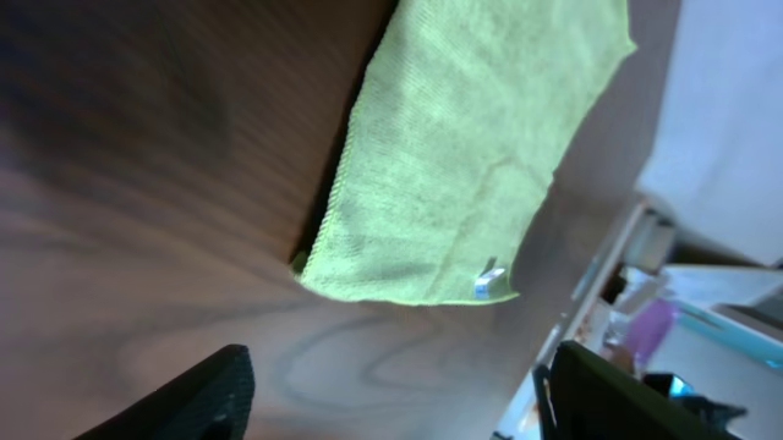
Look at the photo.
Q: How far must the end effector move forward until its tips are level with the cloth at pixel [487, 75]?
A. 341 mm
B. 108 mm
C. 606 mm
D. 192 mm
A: D. 192 mm
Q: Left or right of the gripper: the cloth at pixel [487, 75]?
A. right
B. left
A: A. right
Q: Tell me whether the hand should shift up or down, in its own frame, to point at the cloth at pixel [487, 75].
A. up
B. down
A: A. up
